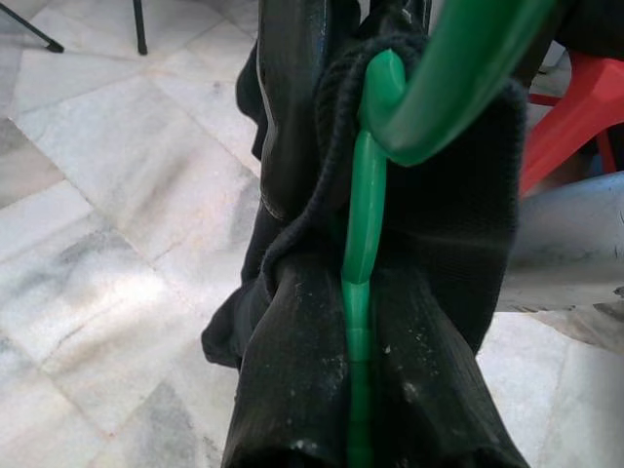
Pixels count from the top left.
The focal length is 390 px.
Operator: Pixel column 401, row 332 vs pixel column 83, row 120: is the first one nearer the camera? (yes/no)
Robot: Yes.
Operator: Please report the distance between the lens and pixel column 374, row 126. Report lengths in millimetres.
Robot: Approximately 66 mm.
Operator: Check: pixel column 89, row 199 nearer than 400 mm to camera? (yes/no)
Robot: No.
